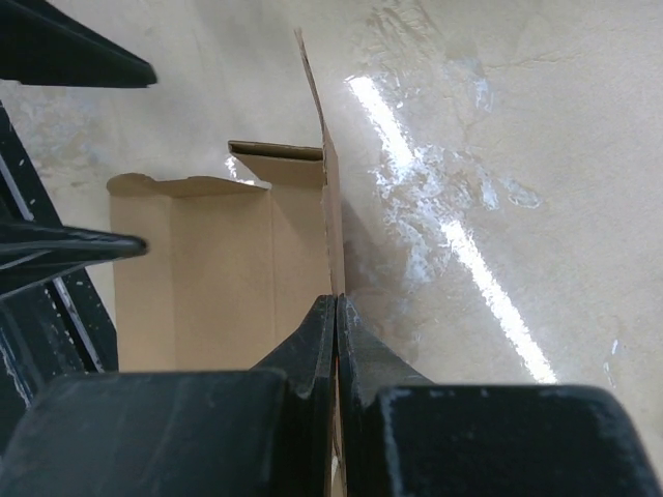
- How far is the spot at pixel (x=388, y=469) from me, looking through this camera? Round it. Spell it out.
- three centimetres
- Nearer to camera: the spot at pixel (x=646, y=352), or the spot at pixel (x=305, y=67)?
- the spot at pixel (x=646, y=352)
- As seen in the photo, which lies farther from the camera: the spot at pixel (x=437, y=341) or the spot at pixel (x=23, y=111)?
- the spot at pixel (x=23, y=111)
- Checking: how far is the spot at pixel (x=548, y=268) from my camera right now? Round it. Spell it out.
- twenty-seven centimetres
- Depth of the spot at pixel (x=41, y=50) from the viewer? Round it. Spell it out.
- eighteen centimetres
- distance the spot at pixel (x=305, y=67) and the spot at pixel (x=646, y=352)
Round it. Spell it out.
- thirty-one centimetres
